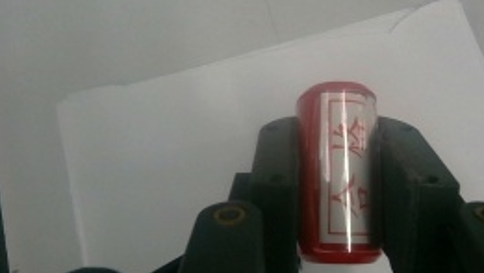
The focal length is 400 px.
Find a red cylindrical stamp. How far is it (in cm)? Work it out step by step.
Location: (336, 104)
Edge pixels: (337, 82), (339, 262)
Size in pixels = √((339 - 337)² + (262 - 82)²) = 180 px
Physical size ≈ 4.2 cm
Depth = focal length × physical size / size in pixels = 400 × 4.2 / 180 = 9.3 cm
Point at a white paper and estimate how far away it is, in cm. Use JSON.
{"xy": [160, 134], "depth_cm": 14.0}
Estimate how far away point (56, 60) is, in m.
0.147
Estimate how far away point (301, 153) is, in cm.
9.7
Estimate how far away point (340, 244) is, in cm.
8.6
